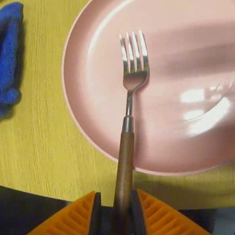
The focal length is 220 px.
Prompt: How much is the distance from point x=18, y=175 to the fork at x=128, y=127?
[a] 8.6 cm
[b] 18.4 cm
Response: [b] 18.4 cm

Prompt: Estimate the camera's range to the fork at x=128, y=127.
[a] 15.7 cm
[b] 34.1 cm
Response: [a] 15.7 cm

Prompt: In this picture, how far from the camera is point x=102, y=123?
[a] 18.6 cm
[b] 11.7 cm
Response: [a] 18.6 cm

Prompt: How far off is point x=151, y=126 from whoever took this picture?
[a] 8.3 cm
[b] 17.0 cm
Response: [b] 17.0 cm

Prompt: Can you tell how much farther the camera is from point x=16, y=61 than from point x=123, y=17?
[a] 21.0 cm
[b] 13.2 cm
[c] 33.2 cm
[d] 8.3 cm
Response: [d] 8.3 cm

